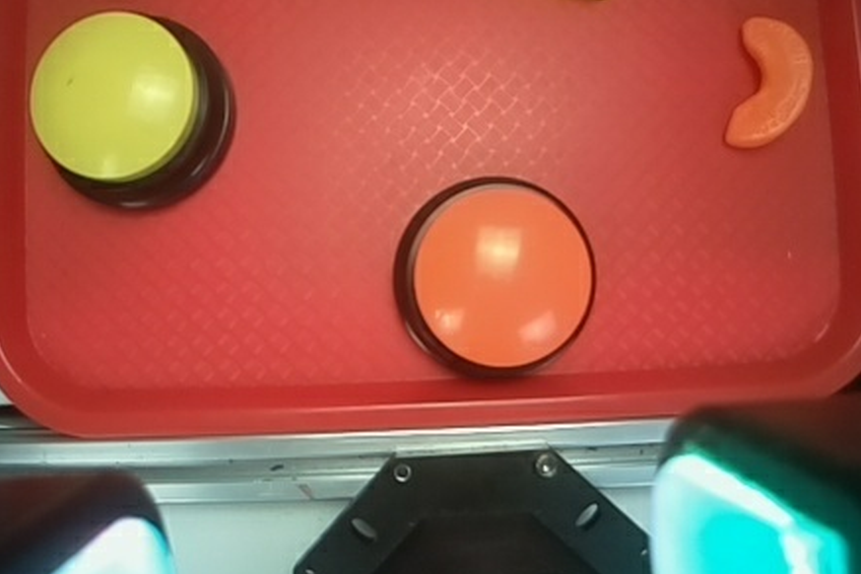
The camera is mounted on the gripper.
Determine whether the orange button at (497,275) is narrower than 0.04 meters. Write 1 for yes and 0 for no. 0
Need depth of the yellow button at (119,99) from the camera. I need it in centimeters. Depth: 25.5 centimeters.
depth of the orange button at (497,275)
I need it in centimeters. Depth: 25.5 centimeters.
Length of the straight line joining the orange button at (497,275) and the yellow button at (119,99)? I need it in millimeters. About 166 millimeters apart.
